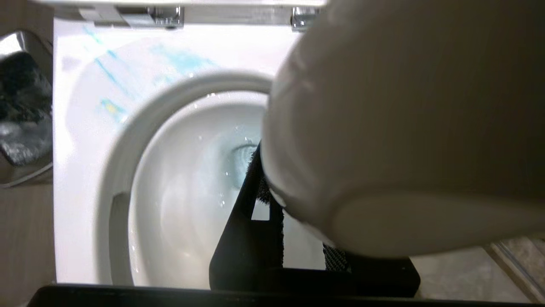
From where this photo was taken, how far away is the spot at (164,53) (cm)? No need to be exact. 30 cm
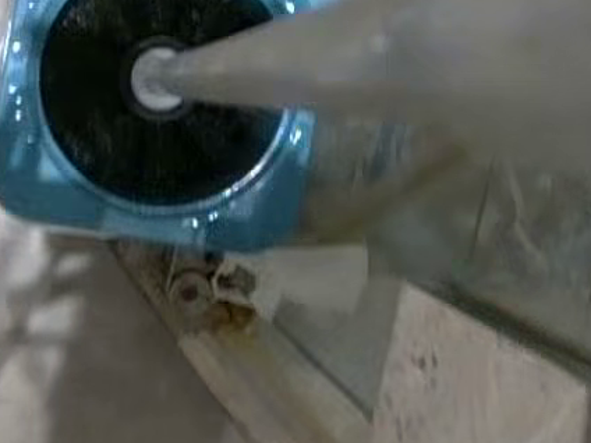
From where this photo was taken, how far away is the spot at (183,329) (cm)? No need to be exact. 43 cm
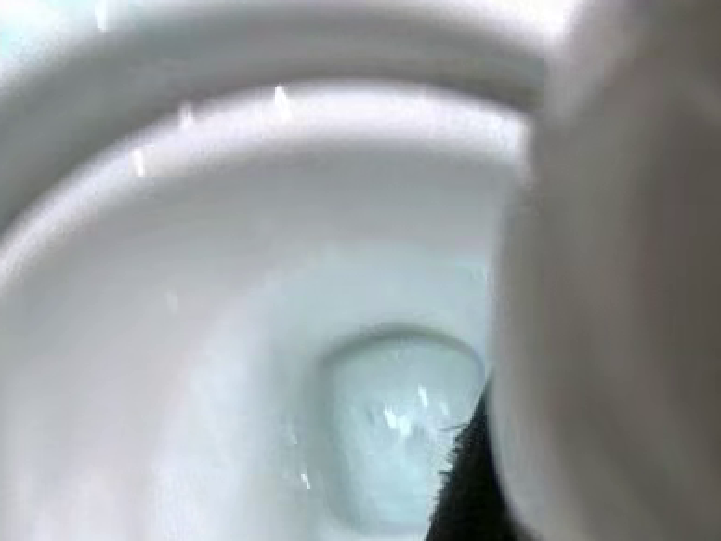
From where this photo was taken, how far away is the spot at (272,517) (cm)? No need to be exact. 46 cm
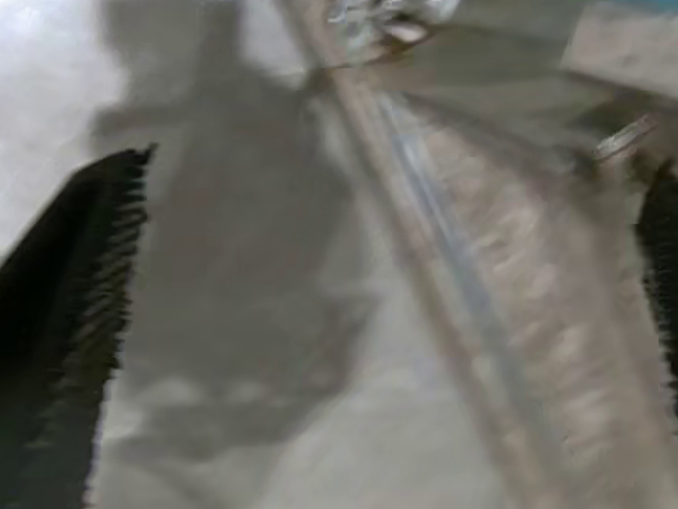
From where this photo was taken, how far away is the spot at (343,502) (cm)? No need to be exact. 60 cm
